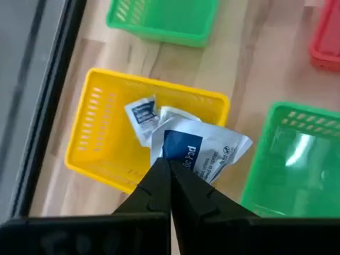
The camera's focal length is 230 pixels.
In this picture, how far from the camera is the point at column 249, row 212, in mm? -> 64 mm
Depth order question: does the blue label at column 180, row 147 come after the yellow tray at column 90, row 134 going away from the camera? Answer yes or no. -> no
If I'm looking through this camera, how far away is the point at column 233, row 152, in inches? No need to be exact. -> 4 in
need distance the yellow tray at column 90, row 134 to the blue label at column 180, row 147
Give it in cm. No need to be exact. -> 18 cm
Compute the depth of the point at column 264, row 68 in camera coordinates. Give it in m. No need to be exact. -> 0.25 m
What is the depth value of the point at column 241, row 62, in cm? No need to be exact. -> 26 cm
